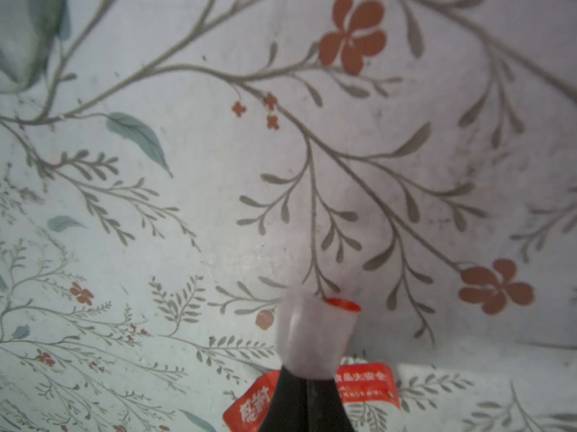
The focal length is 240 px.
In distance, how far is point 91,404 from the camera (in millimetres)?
187

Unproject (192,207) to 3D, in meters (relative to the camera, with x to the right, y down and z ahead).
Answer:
(-0.035, -0.003, 0.092)

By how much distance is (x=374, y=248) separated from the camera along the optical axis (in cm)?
7.6

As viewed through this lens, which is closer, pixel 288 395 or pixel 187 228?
pixel 288 395

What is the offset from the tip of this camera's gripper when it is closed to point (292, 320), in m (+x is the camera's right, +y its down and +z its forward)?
(-0.006, -0.013, -0.005)

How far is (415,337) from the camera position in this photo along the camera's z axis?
3.29 inches

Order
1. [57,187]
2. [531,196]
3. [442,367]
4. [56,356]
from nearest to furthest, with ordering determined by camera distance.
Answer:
[531,196] < [442,367] < [57,187] < [56,356]

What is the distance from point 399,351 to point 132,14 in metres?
0.134

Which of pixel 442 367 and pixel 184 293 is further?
pixel 184 293

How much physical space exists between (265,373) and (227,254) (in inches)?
2.30

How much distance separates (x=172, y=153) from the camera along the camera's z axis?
0.281 ft

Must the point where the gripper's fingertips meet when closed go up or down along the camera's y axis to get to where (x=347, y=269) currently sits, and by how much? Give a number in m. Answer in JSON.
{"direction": "up", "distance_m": 0.032}

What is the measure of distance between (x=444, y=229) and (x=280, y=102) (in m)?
0.058

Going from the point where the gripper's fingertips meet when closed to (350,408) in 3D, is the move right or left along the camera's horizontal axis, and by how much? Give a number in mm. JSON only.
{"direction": "right", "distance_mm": 20}

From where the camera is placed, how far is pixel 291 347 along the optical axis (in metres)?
0.084

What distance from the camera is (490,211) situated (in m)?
0.062

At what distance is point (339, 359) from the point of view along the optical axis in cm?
8.5

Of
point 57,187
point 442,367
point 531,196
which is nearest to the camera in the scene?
point 531,196

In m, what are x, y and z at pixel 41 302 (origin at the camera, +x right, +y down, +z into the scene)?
(-0.142, 0.046, 0.152)

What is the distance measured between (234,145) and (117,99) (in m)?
0.044

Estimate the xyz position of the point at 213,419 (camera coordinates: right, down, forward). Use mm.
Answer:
(-42, 109, 145)

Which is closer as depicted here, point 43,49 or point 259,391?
point 43,49

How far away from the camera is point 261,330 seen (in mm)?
106

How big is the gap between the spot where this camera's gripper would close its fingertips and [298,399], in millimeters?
32

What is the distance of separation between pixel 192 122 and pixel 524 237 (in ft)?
0.334

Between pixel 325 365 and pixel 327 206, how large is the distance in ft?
0.161

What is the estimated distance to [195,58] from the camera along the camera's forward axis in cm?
7.1
